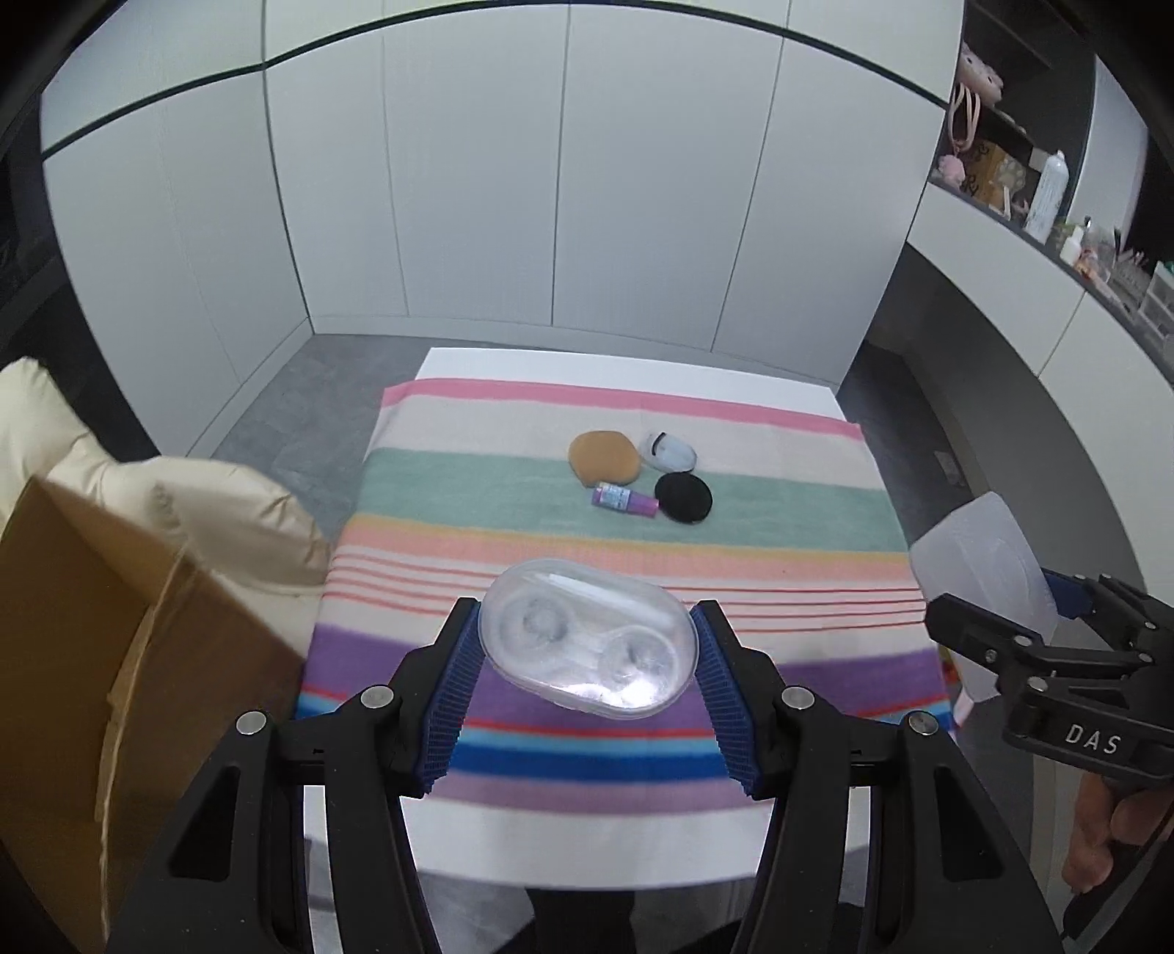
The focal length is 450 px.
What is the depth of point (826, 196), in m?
0.79
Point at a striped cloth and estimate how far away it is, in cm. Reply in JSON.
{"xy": [514, 478], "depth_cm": 40.3}
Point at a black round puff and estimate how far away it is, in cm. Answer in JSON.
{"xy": [683, 496], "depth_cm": 39.5}
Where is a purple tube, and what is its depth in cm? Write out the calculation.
Position in the image: (624, 500)
Edge pixels: (592, 493), (659, 508)
Apparent span = √((659 - 592)² + (508 - 493)²) = 69 px
Physical span ≈ 5.8 cm
Distance from the camera = focal length × physical span / apparent span = 450 × 5.8 / 69 = 37.8 cm
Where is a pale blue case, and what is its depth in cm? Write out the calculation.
Position in the image: (668, 452)
Edge pixels: (645, 442), (695, 467)
Apparent span = √((695 - 645)² + (467 - 442)²) = 56 px
Physical span ≈ 5.3 cm
Distance from the camera = focal length × physical span / apparent span = 450 × 5.3 / 56 = 42.6 cm
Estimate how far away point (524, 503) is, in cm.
38.7
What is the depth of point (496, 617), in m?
0.12
